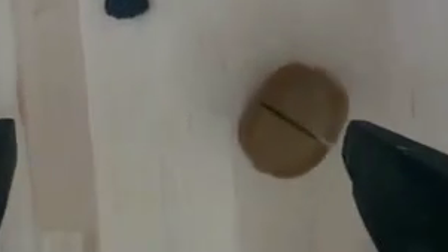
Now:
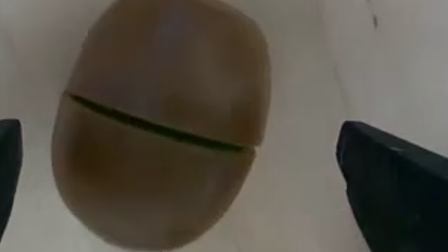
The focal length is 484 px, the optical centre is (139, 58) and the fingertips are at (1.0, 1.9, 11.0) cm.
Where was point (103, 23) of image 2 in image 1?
[278, 73]
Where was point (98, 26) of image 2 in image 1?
[275, 74]
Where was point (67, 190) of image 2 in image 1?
[245, 137]
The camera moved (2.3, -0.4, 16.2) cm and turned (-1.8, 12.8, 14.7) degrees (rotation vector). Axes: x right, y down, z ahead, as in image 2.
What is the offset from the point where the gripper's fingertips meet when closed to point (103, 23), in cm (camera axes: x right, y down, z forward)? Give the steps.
Same point in image 1: (278, 73)
Lens distortion: small
Without the rotation = (278, 73) rotated by (1.8, -12.8, -14.7) degrees = (165, 37)
Disparity in x = 165 - 103 = 62 px
Pixels from centre = 165 - 139 = 26 px
Depth = (focal length × move right - pixels from centre × move ahead) / disparity = (484 × 2.3 - 26 × 16.2) / 62 = (1113.2 - 421.2) / 62 = 692 / 62 = 11.2 cm
Right of the camera = (x - centre x) × depth / focal length = (103 - 139) × 11.2 / 484 = -0.8 cm
Down from the camera = (y - centre y) × depth / focal length = (23 - 58) × 11.2 / 484 = -0.8 cm
Offset = (right, down, depth) - fingertips = (-0.8, -0.8, 11.2) - (1.0, 1.9, 11.0) = (-1.8, -2.7, 0.2) cm
Between the fingers? no
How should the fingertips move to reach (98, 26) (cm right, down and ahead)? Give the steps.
Same point in image 1: (275, 74)
Lens distortion: small
Without the rotation = (275, 74) rotated by (1.8, -12.8, -14.7) degrees = (162, 38)
Disparity in x = 162 - 98 = 64 px
Pixels from centre = 162 - 139 = 23 px
Depth = (focal length × move right - pixels from centre × move ahead) / disparity = (484 × 2.3 - 23 × 16.2) / 64 = (1113.2 - 372.6) / 64 = 740.6 / 64 = 11.6 cm
Right of the camera = (x - centre x) × depth / focal length = (98 - 139) × 11.6 / 484 = -1.0 cm
Down from the camera = (y - centre y) × depth / focal length = (26 - 58) × 11.6 / 484 = -0.8 cm
Offset = (right, down, depth) - fingertips = (-1.0, -0.8, 11.6) - (1.0, 1.9, 11.0) = (-2.0, -2.7, 0.6) cm
Between the fingers? no
